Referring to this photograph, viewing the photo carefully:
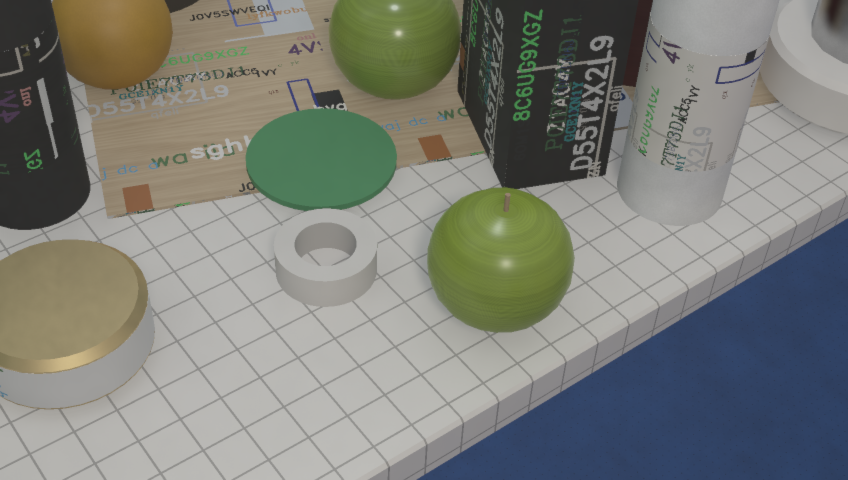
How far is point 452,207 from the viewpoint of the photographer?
0.586 meters

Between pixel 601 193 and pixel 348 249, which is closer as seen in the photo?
pixel 348 249

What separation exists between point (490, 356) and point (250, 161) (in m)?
0.189

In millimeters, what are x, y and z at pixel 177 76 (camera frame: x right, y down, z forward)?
(-153, -101, 742)

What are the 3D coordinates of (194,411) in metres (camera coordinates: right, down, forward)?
(-0.108, 0.081, 0.562)

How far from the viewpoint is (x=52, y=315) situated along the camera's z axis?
0.555m

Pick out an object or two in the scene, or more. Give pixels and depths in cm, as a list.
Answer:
- can (71, 323): 55.2 cm
- coaster (321, 159): 68.5 cm

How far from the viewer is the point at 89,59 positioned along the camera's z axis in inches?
27.11

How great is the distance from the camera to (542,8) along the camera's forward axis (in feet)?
1.947

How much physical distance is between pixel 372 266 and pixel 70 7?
0.239 meters

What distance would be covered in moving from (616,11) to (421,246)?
0.160 metres

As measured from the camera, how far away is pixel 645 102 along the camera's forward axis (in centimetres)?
62.6

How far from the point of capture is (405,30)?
0.681m

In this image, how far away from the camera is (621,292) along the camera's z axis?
627mm

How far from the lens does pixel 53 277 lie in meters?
0.573

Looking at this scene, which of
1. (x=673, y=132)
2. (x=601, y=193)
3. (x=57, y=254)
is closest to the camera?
(x=57, y=254)

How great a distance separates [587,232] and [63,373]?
286 mm

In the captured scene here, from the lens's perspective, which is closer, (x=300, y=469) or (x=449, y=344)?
(x=300, y=469)
